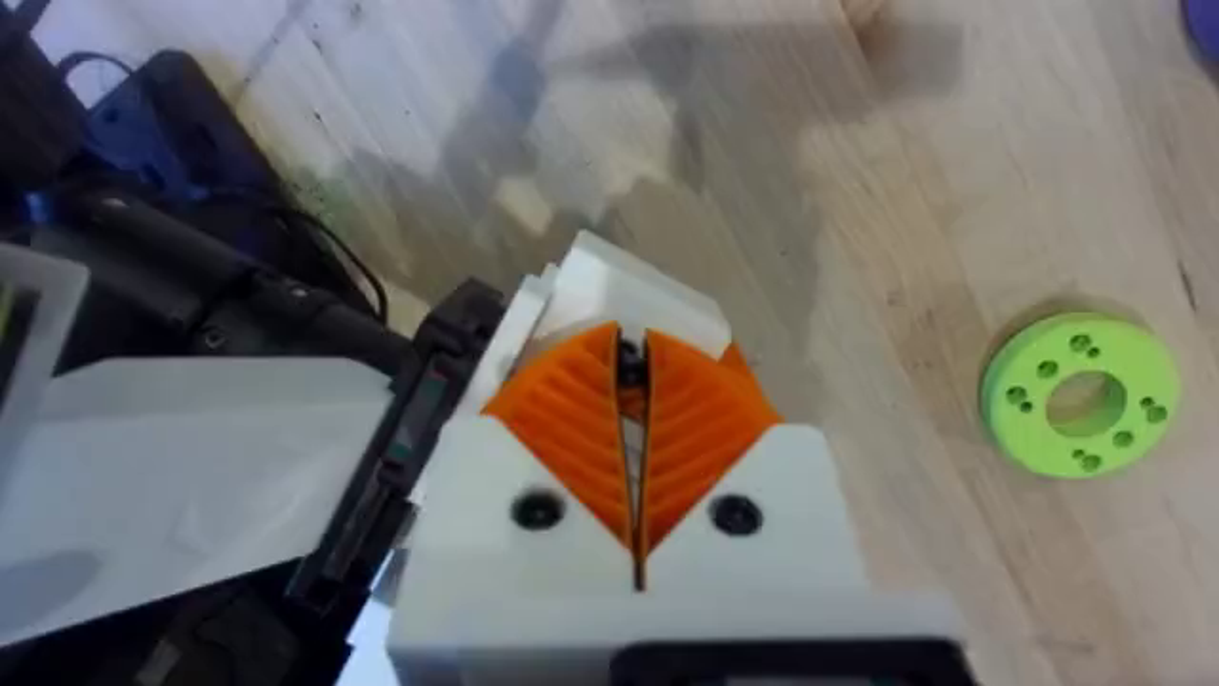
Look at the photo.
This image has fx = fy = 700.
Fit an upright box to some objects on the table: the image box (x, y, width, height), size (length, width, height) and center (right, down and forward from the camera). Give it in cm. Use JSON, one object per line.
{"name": "lime green ring", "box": [981, 313, 200, 165], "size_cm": [9.3, 8.5, 2.1], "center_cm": [23.9, 2.5, 35.8]}

